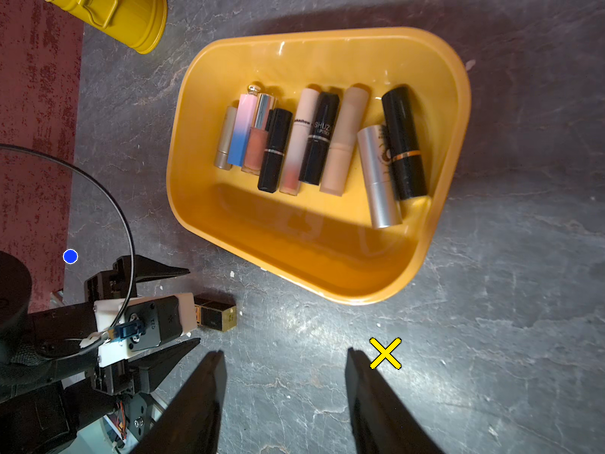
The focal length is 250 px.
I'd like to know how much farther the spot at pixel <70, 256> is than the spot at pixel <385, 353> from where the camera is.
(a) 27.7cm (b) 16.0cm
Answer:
(a)
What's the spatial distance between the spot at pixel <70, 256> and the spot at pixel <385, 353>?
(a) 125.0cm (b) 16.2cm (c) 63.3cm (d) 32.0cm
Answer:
(c)
